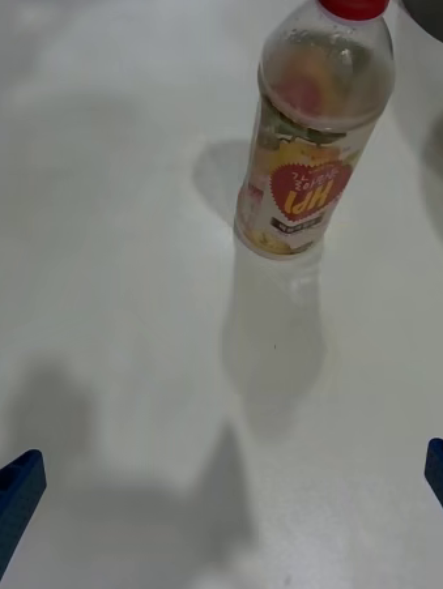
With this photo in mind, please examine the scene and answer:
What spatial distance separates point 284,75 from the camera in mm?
240

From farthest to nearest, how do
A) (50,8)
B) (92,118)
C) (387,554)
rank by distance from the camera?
(50,8), (92,118), (387,554)

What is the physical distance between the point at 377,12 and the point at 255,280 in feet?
0.627

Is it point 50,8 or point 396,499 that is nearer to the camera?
point 396,499

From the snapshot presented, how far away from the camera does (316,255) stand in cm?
38.0

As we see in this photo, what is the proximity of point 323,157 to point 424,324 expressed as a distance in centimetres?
16.4

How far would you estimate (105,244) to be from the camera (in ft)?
1.207

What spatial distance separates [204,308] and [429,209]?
19.9cm

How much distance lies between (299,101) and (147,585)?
0.890ft

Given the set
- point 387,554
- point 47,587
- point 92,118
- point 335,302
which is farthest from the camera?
point 92,118

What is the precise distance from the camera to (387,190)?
40.9cm

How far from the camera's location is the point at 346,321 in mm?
361

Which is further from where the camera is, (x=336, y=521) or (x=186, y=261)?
(x=186, y=261)

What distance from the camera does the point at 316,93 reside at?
0.238 m

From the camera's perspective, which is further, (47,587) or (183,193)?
(183,193)

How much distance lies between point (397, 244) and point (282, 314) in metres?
0.110

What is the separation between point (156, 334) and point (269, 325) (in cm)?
7.8

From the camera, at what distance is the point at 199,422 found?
1.063 feet

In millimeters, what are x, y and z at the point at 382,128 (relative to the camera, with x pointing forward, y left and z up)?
(434, -135, 140)

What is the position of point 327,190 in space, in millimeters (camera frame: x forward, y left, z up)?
(306, -63, 62)

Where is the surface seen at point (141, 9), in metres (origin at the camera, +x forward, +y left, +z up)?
(0.463, 0.071, 0.253)

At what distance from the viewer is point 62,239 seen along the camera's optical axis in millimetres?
367

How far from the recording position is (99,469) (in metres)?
0.308
